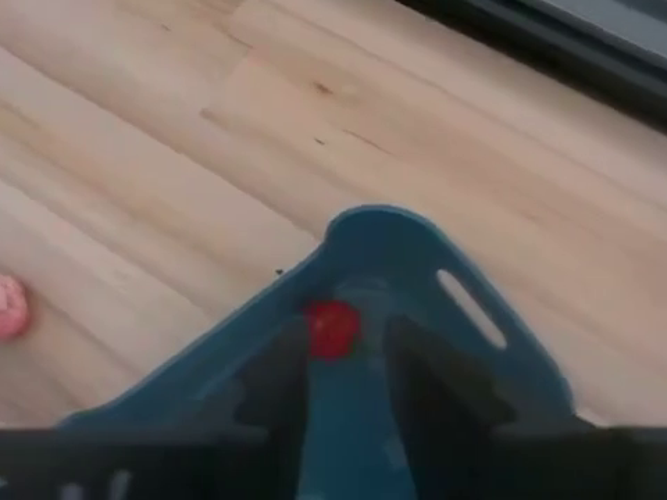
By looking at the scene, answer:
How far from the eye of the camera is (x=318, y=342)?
0.587 feet

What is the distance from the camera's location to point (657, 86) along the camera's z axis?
0.22 m

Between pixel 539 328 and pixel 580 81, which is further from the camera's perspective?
pixel 580 81

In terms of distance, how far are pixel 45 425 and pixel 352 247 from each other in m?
0.15

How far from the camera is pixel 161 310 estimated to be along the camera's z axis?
200 mm

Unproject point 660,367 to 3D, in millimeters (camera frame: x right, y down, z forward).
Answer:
(138, 49, 195)

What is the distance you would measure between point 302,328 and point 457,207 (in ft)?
0.45

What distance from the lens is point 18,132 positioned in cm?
22.2

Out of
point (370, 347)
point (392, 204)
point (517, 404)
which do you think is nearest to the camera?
point (517, 404)

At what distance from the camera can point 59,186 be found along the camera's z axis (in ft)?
0.70

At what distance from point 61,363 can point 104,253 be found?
52 mm

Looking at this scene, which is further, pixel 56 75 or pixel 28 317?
pixel 56 75

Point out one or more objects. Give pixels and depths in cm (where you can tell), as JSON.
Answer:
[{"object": "tub", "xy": [427, 320]}, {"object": "small red fruit", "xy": [332, 329], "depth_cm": 17.9}]

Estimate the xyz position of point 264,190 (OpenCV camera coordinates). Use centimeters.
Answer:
(-3.3, -2.8, 21.4)

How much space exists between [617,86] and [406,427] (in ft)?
0.70

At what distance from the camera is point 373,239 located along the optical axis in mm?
162

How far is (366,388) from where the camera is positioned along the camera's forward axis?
0.19 metres

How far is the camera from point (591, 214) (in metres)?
0.21
